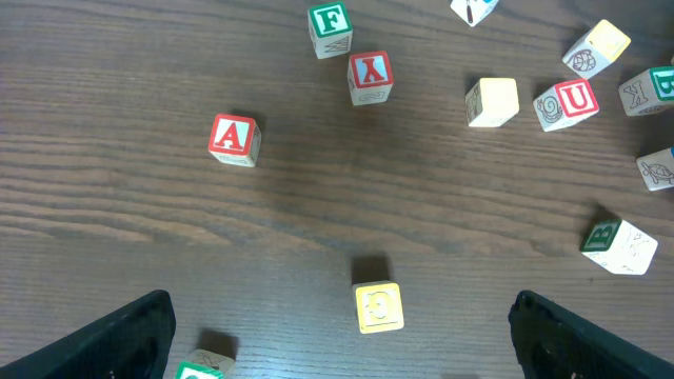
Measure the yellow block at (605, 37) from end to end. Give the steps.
Physical span ~ 3.1 cm
Edge pixels: (594, 27), (622, 52)
Span in pixels = sqrt((622 - 594)**2 + (52 - 27)**2) = 38 px
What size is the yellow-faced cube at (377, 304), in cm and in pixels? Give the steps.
Physical span ~ 3.2 cm
Edge pixels: (375, 282), (381, 331)
Span in pixels = sqrt((381 - 375)**2 + (331 - 282)**2) = 49 px
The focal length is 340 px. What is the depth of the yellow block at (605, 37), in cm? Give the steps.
Depth = focal length * physical span / span in pixels = 340 * 3.1 / 38 = 27.7 cm
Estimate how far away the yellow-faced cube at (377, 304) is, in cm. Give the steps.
Depth = focal length * physical span / span in pixels = 340 * 3.2 / 49 = 22.2 cm
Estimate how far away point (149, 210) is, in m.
0.27
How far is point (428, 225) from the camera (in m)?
0.28
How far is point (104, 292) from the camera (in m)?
0.25
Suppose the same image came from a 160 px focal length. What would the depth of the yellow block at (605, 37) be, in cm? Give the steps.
Depth = focal length * physical span / span in pixels = 160 * 3.1 / 38 = 13.1 cm
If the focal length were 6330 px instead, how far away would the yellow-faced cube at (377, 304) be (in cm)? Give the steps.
Depth = focal length * physical span / span in pixels = 6330 * 3.2 / 49 = 413.4 cm
